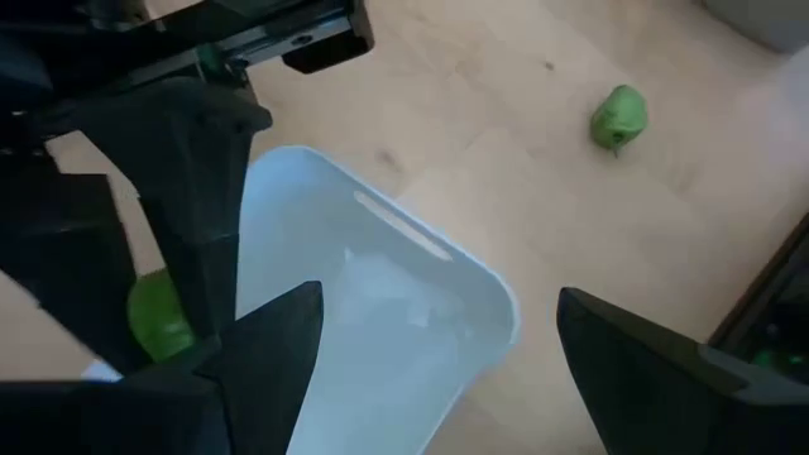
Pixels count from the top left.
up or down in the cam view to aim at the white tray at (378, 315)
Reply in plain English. For the jaws to point directly at the white tray at (378, 315), the camera frame direction is down.
